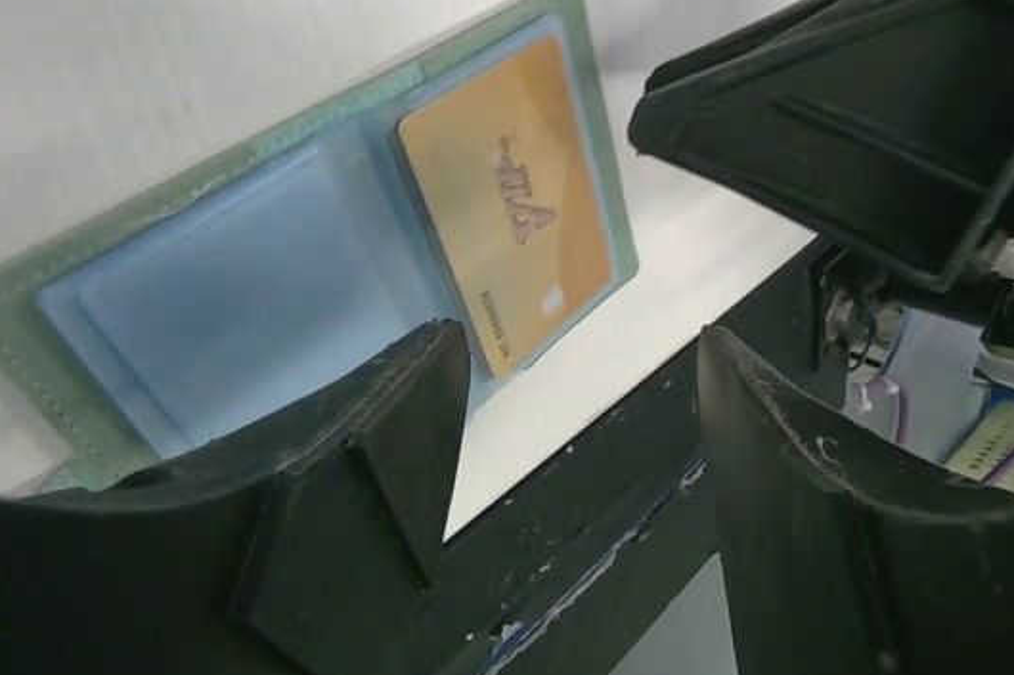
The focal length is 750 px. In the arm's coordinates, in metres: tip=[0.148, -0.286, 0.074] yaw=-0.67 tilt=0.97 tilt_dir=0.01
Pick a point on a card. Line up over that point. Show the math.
Card: pixel (498, 157)
Spot straight below the gripper: (396, 258)
Offset right in the image: about 0.032 m
Offset up in the image: about 0.021 m
Image right, in the arm's axes = (cos(yaw), sin(yaw)) = (cos(-0.67), sin(-0.67)) = (0.784, -0.621)
Image up, in the arm's axes = (-sin(yaw), cos(yaw)) = (0.621, 0.784)
Move = offset right * image right + offset up * image up = 0.032 * (0.784, -0.621) + 0.021 * (0.621, 0.784) = (0.038, -0.003) m
New position = tip + move = (0.148, -0.286) + (0.038, -0.003) = (0.186, -0.289) m
Length of the move = sqrt(0.038^2 + (-0.003)^2) = 0.038 m
Lined up to begin with (within 0.02 m)? 0.038 >= 0.02, so no
